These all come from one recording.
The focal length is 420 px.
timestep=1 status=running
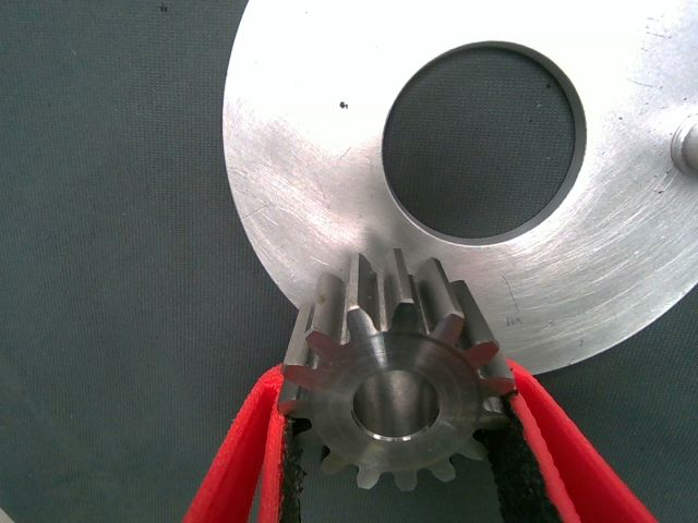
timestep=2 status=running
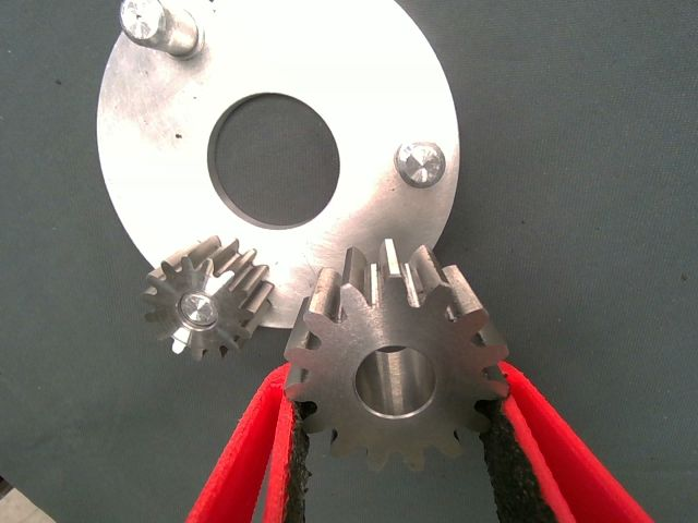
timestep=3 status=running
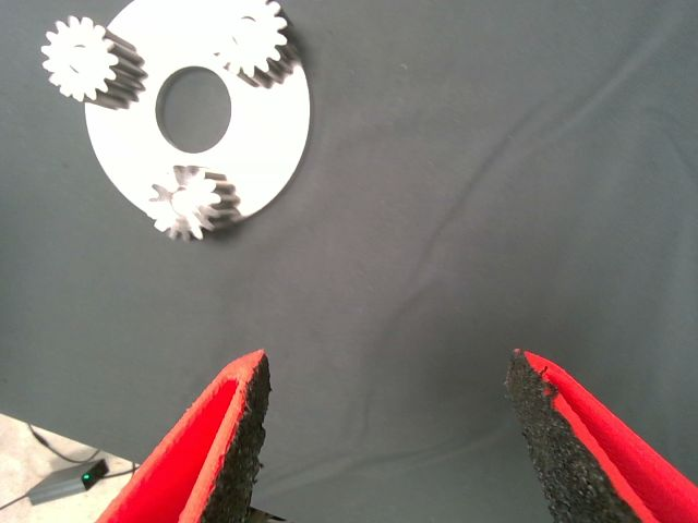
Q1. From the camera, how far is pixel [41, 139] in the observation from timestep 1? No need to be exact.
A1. 122 millimetres

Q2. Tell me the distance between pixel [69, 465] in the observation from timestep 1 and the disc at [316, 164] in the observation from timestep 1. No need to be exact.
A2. 155 millimetres

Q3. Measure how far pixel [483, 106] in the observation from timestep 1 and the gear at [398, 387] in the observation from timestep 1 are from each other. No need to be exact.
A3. 75 millimetres

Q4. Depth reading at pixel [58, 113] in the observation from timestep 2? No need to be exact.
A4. 159 millimetres

